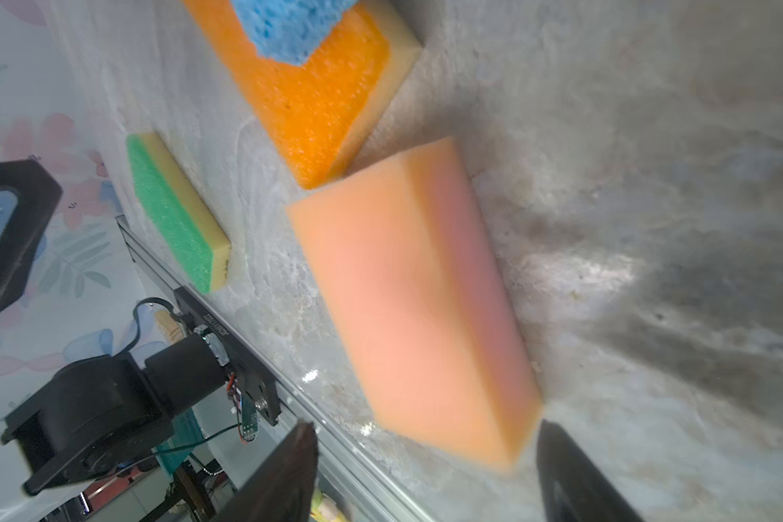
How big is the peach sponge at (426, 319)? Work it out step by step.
Physical size ~ 9.9 cm
Edges: (366, 167), (483, 464)
Apparent size = sqrt((483 - 366)**2 + (464 - 167)**2) = 319 px
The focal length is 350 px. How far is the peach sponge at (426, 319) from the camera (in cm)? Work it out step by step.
Depth = focal length * physical size / apparent size = 350 * 9.9 / 319 = 10.9 cm
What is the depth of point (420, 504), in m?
0.233
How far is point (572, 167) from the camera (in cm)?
9.6
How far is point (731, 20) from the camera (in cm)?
6.8
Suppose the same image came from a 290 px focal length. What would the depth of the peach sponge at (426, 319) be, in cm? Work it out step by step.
Depth = focal length * physical size / apparent size = 290 * 9.9 / 319 = 9.0 cm
